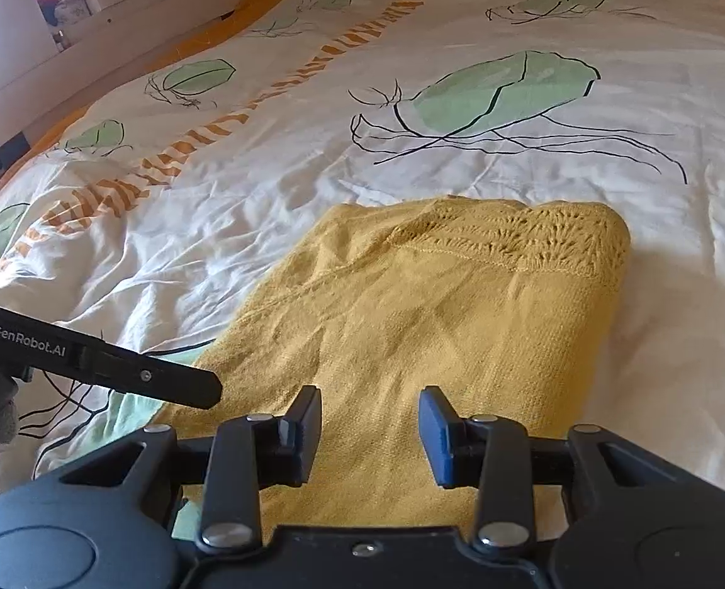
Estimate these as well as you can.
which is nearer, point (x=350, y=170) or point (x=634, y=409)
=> point (x=634, y=409)
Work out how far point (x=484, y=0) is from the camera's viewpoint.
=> 922 mm
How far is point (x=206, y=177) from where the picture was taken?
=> 544 mm
